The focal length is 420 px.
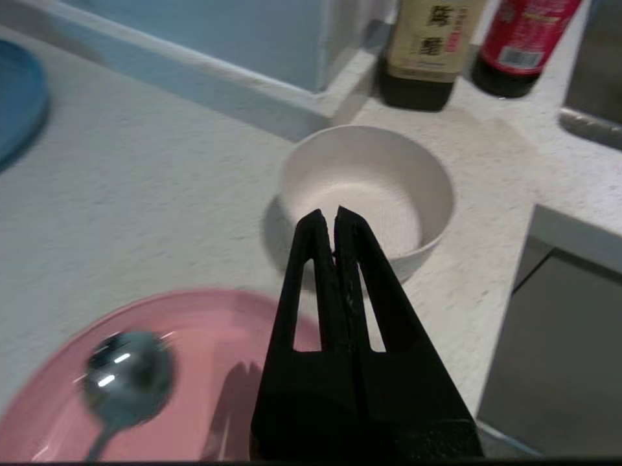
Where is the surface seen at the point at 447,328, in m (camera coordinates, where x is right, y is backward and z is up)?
(0.089, -0.277, -0.063)

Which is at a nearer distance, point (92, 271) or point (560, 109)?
point (92, 271)

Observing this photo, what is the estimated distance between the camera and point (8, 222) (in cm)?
31.0

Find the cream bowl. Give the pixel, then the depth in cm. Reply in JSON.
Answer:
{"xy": [368, 175], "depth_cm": 33.3}

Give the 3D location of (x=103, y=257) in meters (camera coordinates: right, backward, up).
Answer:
(-0.149, -0.296, -0.018)

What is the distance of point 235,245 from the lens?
30.5cm

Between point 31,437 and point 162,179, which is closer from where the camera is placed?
point 31,437

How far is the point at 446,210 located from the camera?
0.927 feet

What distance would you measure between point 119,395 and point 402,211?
22.6 centimetres

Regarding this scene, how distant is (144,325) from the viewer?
252mm

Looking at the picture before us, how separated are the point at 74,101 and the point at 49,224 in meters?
0.138

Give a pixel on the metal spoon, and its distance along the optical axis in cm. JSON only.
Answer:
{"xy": [127, 375], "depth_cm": 21.9}

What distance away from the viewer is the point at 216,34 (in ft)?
1.146

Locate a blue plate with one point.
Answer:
(6,129)

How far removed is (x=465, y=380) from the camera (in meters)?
0.259

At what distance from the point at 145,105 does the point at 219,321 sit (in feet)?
0.777

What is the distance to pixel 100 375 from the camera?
0.215m

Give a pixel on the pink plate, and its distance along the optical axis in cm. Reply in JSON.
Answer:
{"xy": [193, 362], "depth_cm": 24.8}

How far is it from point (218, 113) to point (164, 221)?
12.6 centimetres

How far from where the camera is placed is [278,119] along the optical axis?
360 millimetres
